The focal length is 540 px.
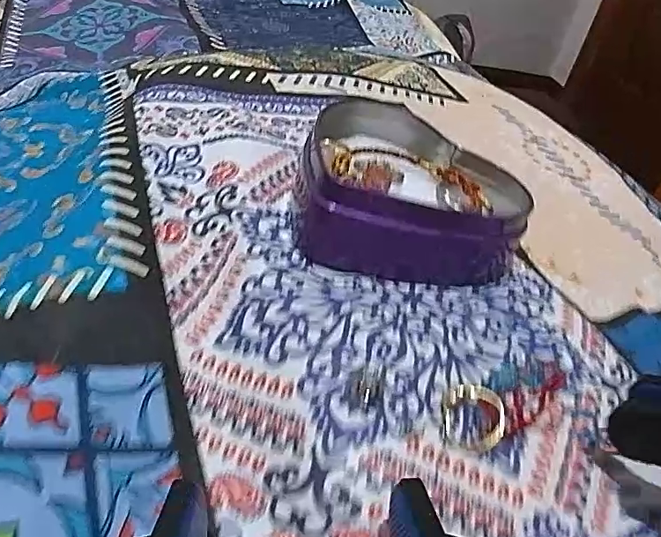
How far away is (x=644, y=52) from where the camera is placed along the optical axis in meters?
1.649

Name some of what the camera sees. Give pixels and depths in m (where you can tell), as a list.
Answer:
- purple heart-shaped tin (412, 204): 0.184 m
- gold ring (472, 414)

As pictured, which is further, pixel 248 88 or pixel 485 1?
pixel 485 1

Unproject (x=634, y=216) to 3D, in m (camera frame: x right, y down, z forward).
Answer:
(0.201, -0.042, 0.320)

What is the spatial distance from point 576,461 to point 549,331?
0.059 meters

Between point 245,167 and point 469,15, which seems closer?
point 245,167

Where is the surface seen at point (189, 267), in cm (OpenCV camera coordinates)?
(-5.2, -0.1, 19.8)

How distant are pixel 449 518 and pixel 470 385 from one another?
48 mm

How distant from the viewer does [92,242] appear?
18.7 centimetres

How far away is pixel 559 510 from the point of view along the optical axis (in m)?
0.138

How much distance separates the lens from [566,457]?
152 millimetres

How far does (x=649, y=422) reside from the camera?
131mm

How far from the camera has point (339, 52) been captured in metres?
0.407

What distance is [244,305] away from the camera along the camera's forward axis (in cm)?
18.4

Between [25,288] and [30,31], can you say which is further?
[30,31]

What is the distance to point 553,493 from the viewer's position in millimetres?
142

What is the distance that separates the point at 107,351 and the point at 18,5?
513 mm

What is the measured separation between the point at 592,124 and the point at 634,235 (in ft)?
6.416
